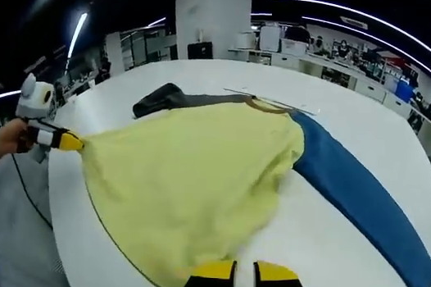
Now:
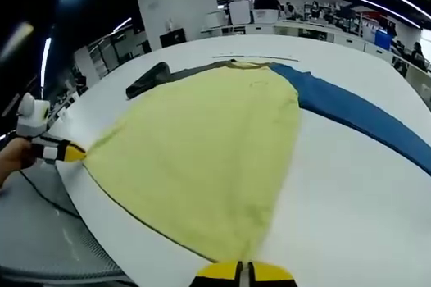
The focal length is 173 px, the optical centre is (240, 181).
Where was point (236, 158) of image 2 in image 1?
[204, 249]
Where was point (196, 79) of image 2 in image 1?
[199, 116]
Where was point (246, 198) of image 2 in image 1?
out of view
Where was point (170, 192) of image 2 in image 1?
[134, 262]
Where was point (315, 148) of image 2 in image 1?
[296, 253]
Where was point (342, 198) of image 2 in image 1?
out of view
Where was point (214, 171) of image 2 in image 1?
[178, 257]
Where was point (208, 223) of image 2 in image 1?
out of view
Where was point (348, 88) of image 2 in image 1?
[362, 161]
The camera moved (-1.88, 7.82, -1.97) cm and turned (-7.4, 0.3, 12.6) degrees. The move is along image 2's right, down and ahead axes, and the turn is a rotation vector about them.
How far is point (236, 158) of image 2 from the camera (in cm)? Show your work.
Match in image 1: (204, 249)
Lens distortion: too large to triangulate
Depth ≈ 18.8 cm
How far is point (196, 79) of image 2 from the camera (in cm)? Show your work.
Match in image 1: (199, 116)
Lens distortion: too large to triangulate
Depth ≈ 33.6 cm
